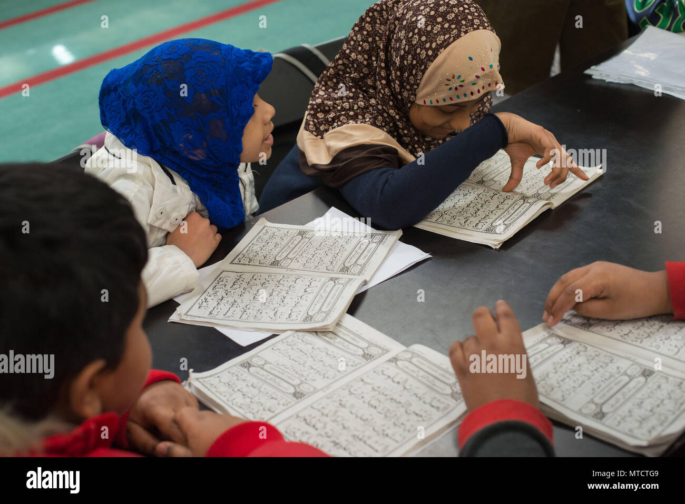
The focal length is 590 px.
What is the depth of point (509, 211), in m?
1.180
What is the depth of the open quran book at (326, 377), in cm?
76.3
